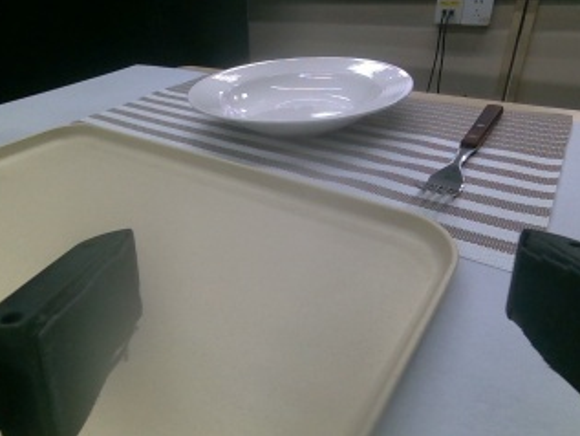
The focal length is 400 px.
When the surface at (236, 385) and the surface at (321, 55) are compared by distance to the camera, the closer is the surface at (236, 385).
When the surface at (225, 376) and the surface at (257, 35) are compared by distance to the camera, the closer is the surface at (225, 376).
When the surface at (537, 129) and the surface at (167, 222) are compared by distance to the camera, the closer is the surface at (167, 222).
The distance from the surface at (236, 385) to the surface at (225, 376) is 0.006 m.
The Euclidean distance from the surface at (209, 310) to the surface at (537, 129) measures 0.320 m.
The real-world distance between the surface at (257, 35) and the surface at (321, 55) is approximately 0.286 m.
